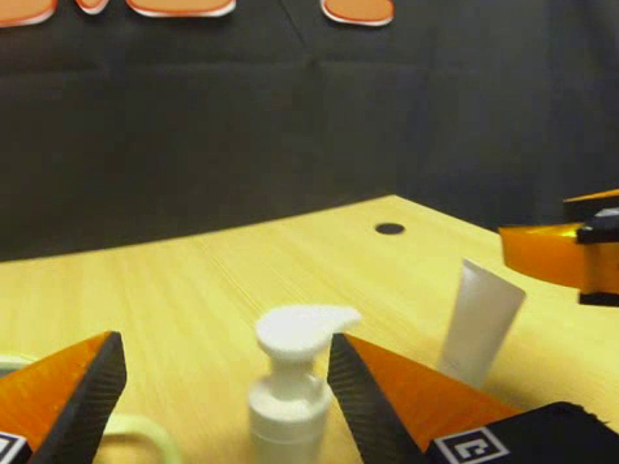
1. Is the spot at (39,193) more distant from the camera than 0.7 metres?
nope
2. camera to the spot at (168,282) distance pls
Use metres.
0.551 metres
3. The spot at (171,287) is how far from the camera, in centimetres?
53.8 centimetres
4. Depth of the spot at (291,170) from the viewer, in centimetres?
72.1 centimetres
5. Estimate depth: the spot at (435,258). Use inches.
24.9 inches
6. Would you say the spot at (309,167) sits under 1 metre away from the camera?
yep
